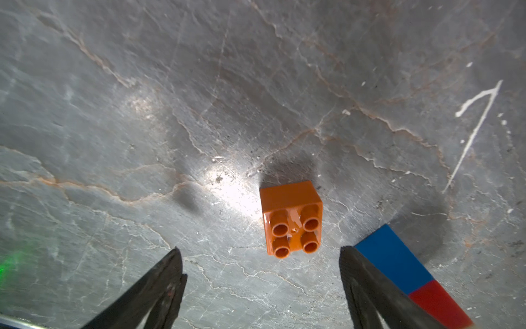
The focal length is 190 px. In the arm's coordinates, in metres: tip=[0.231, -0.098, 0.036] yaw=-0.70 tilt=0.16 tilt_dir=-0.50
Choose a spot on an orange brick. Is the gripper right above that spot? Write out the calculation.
Orange brick: at (292, 219)
Going straight down, the gripper lands at: (256, 221)
Offset right in the picture: about 0.017 m
Offset up in the picture: about 0.018 m
Picture right, in the arm's axes = (cos(yaw), sin(yaw)) = (cos(-0.70), sin(-0.70)) = (0.765, -0.644)
Picture up, in the arm's axes = (-sin(yaw), cos(yaw)) = (0.644, 0.765)
Move = offset right * picture right + offset up * picture up = 0.017 * (0.765, -0.644) + 0.018 * (0.644, 0.765) = (0.025, 0.003) m
Goal = tip + move = (0.231, -0.098) + (0.025, 0.003) = (0.256, -0.095) m
Distance to move = sqrt(0.025^2 + 0.003^2) = 0.025 m
Lined up (within 0.02 m)? 0.025 >= 0.02, so no
